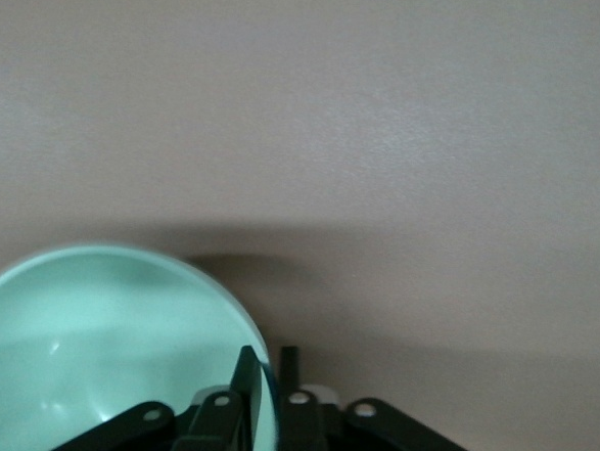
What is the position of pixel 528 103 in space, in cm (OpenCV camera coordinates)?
(10.3, -5.5, 17.7)

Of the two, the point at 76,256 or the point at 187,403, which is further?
the point at 187,403

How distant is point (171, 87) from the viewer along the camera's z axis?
0.604 feet

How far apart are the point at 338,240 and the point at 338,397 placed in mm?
78

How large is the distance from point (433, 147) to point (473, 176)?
0.023 metres

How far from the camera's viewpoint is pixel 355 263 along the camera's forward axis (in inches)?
7.38

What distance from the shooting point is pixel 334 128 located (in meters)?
0.182

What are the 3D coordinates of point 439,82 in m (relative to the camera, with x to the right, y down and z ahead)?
(0.063, -0.065, 0.178)

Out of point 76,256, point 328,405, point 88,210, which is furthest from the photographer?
point 88,210

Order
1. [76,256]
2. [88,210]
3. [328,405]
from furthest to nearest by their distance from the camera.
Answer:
[88,210]
[76,256]
[328,405]

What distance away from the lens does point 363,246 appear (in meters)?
0.186

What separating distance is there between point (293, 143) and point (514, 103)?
101mm

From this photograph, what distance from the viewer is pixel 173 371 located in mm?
194

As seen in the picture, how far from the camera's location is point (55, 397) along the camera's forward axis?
0.183 m

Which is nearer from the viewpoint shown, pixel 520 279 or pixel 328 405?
pixel 328 405

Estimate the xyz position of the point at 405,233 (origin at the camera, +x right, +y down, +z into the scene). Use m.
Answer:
(0.049, 0.004, 0.185)

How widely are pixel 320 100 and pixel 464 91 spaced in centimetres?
6.5

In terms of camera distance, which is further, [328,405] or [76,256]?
[76,256]

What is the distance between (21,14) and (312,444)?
0.729 feet

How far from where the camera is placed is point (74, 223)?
19.2 centimetres

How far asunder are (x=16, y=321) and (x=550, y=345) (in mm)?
241

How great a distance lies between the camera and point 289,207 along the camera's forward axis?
0.612ft

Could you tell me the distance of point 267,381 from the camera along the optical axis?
15.1 cm
